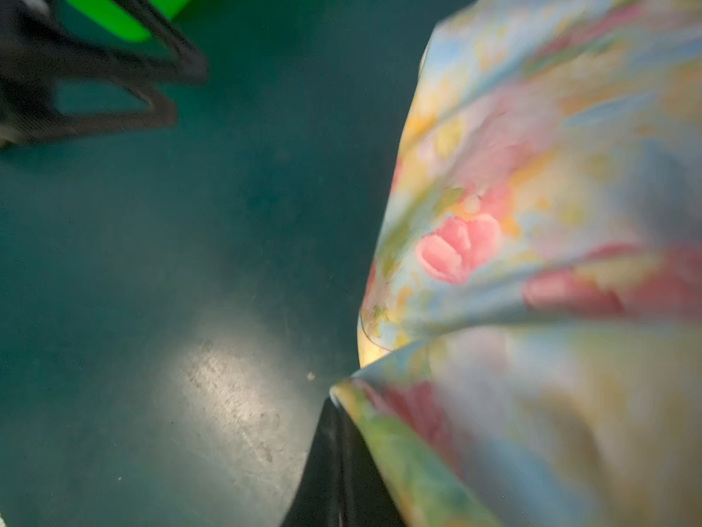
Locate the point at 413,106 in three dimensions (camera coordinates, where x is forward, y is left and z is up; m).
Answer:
(0.223, -0.047, 0.113)

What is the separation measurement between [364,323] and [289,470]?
5.01 inches

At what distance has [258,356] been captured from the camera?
9.46 inches

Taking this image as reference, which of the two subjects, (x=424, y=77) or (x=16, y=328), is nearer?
(x=424, y=77)

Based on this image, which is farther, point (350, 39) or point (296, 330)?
point (350, 39)

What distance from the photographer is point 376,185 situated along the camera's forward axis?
0.819ft

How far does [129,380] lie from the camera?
24.6 centimetres

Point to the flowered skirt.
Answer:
(526, 205)

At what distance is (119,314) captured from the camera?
0.253 metres

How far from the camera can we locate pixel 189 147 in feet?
0.876

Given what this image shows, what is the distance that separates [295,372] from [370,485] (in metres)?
0.183

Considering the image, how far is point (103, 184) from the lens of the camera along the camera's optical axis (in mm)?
269

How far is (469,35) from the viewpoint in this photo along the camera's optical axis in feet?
0.668

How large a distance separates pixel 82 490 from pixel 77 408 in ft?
0.195

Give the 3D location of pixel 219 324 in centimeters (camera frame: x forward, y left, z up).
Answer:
(24.6, 11.2, -4.7)

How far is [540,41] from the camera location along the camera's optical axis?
18.4 cm

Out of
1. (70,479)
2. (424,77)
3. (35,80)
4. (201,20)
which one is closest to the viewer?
(35,80)

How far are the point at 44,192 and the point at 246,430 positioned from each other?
0.295 m
